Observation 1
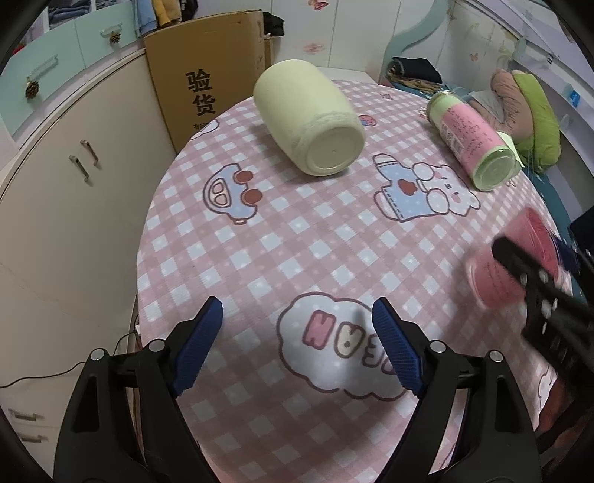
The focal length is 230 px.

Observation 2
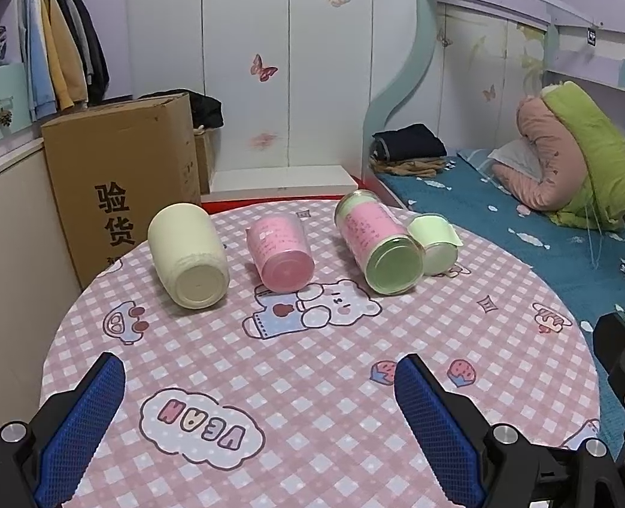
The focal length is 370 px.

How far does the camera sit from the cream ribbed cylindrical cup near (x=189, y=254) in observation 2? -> Maybe 12.7 inches.
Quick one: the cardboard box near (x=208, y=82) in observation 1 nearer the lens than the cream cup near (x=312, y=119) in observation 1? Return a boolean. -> False
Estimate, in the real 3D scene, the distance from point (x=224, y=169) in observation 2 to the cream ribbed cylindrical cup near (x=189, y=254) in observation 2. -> Roughly 59.2 inches.
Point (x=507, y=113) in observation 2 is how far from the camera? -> It's roughly 70.2 inches from the lens.
